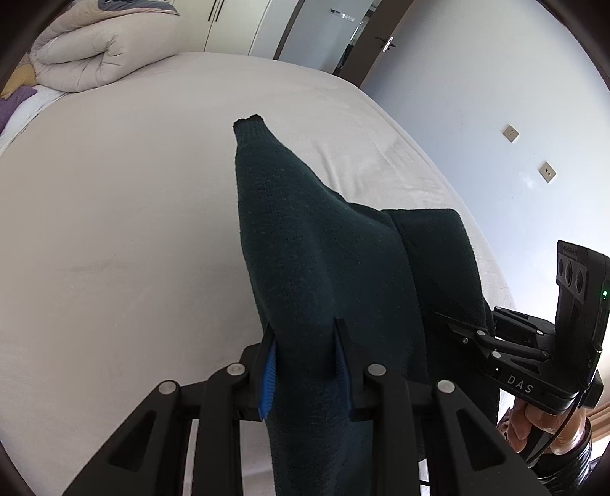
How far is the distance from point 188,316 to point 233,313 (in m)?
0.045

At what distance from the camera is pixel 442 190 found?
1.857 ft

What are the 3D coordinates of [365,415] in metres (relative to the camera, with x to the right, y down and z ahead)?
(0.020, 0.048, 0.062)

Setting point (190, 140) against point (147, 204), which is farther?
point (190, 140)

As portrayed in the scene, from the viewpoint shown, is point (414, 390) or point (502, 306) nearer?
point (414, 390)

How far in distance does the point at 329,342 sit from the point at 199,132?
424 mm

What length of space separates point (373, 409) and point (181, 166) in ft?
1.199

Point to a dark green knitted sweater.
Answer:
(305,228)

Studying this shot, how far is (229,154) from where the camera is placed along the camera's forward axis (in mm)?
341

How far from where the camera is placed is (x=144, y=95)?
1.273ft

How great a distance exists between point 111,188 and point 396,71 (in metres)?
2.126

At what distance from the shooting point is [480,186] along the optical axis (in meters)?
1.027

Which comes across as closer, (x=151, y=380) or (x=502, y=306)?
(x=151, y=380)

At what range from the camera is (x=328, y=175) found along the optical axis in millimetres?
401

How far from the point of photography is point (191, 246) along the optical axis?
0.243 meters

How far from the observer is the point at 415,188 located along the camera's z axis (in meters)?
0.514

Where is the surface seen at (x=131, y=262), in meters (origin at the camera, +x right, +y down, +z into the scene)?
(-0.188, -0.002, 0.205)

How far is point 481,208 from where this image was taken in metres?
1.048

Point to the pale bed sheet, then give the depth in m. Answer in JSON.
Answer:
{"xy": [114, 228], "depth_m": 0.214}
